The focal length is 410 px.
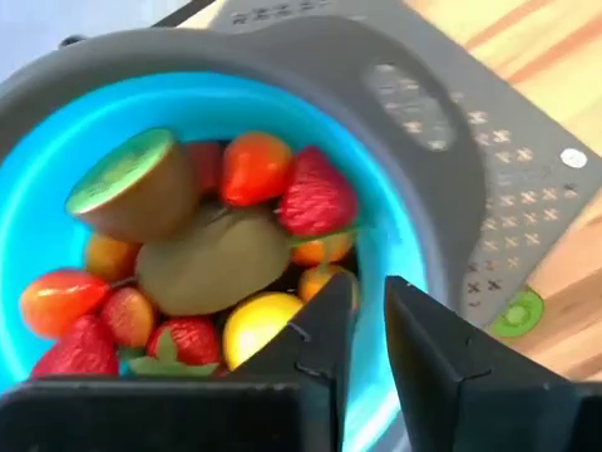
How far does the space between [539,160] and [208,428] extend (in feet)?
0.70

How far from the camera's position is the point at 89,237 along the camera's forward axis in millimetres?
196

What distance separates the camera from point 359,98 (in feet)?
0.42

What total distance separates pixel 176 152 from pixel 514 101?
163 mm

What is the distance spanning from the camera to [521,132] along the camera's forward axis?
0.649 feet

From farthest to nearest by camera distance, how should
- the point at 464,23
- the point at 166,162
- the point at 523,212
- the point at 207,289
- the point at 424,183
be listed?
the point at 464,23 → the point at 523,212 → the point at 207,289 → the point at 166,162 → the point at 424,183

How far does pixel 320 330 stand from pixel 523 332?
0.31m

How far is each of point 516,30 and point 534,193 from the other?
19.1cm

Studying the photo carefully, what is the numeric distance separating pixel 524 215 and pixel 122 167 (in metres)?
0.19

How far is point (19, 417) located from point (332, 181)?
142 millimetres

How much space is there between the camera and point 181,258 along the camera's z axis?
17.5cm

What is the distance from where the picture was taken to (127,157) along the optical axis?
0.16 meters

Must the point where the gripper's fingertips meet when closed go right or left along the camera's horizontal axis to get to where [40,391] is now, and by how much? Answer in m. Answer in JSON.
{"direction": "left", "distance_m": 0.040}

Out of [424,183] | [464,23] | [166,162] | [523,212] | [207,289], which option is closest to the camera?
[424,183]

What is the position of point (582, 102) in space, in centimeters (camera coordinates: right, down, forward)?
(23.3, -10.2, 31.8)

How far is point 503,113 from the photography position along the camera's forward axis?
19.7 centimetres

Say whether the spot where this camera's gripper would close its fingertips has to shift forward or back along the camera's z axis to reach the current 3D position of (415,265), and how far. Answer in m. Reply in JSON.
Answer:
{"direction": "forward", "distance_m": 0.034}

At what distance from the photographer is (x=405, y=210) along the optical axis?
0.14 meters

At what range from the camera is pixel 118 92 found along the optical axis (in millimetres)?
152

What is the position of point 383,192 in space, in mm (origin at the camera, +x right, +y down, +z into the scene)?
(30, -12, 146)

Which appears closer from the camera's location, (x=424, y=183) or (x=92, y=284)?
(x=424, y=183)

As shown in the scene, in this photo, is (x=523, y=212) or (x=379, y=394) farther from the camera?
(x=523, y=212)

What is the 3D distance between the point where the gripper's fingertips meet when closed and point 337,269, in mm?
90

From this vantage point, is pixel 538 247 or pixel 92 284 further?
pixel 538 247

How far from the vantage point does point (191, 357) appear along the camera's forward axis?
0.576ft

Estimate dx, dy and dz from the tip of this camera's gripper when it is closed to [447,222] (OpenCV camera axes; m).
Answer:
(0.030, -0.021, 0.022)

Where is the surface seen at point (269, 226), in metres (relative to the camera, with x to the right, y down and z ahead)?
(-0.014, 0.000, 0.179)
